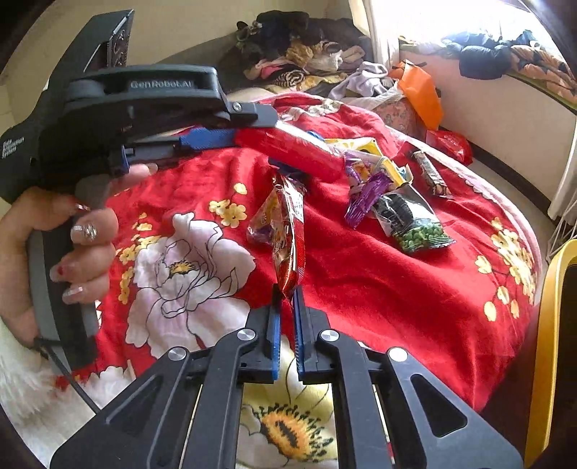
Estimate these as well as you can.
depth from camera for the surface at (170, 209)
24.9 centimetres
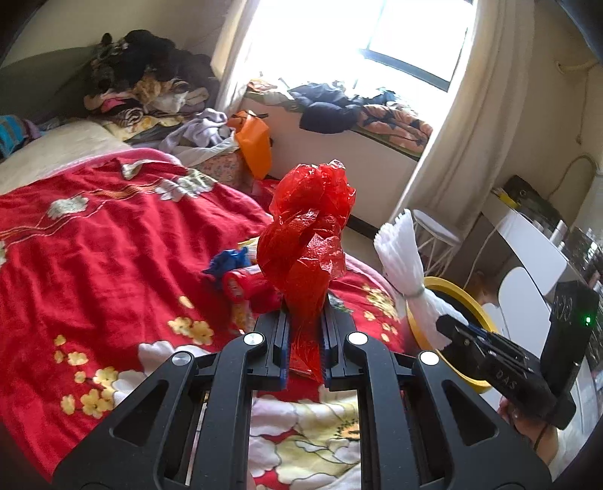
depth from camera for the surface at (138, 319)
18.5 centimetres
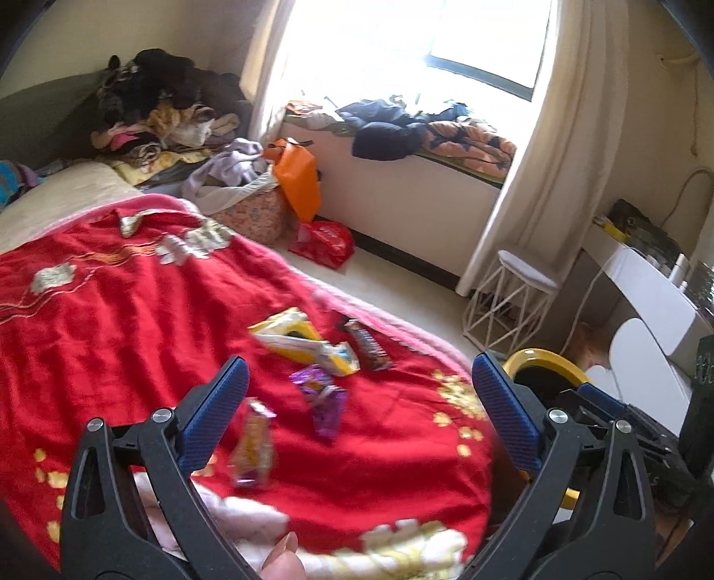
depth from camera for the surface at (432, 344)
36.2 centimetres
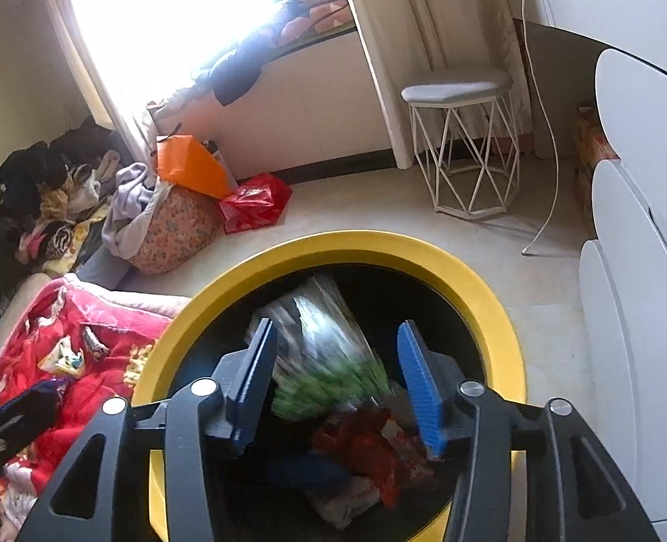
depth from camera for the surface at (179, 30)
123.0 centimetres
